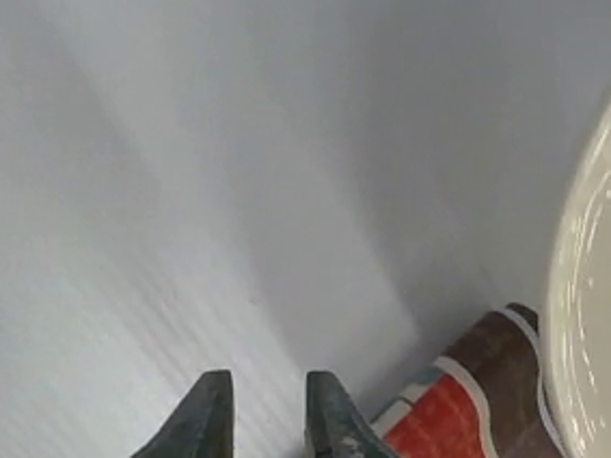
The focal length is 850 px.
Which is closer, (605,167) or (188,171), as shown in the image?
(605,167)

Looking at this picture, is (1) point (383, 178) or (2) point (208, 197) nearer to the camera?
(2) point (208, 197)

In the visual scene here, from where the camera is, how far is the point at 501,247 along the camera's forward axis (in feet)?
0.94

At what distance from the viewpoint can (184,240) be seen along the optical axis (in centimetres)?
23.4

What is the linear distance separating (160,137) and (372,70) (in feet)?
0.24

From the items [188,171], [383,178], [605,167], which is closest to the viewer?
[605,167]

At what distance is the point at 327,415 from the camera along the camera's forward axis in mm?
115

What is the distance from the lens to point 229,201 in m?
0.24

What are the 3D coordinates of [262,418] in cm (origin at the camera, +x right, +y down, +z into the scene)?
(-1.3, 5.5, 24.4)

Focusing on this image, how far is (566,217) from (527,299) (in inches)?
4.29

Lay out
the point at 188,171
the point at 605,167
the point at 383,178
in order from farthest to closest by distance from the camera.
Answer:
the point at 383,178
the point at 188,171
the point at 605,167

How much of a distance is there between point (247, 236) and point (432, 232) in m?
0.07

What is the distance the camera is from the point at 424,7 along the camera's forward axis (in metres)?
0.27

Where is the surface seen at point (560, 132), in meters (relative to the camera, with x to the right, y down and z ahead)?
(0.089, -0.033, 0.299)

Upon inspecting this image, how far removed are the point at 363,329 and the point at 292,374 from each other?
0.092 ft

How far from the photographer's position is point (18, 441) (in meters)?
0.21

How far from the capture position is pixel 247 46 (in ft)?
0.81

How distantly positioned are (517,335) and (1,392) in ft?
0.53

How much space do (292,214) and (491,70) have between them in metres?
0.09

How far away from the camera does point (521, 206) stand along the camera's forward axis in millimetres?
290

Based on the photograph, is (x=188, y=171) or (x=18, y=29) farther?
(x=188, y=171)

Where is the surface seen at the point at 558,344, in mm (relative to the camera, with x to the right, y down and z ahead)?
(59, 27, 197)

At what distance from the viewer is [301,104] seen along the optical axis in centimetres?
25.3
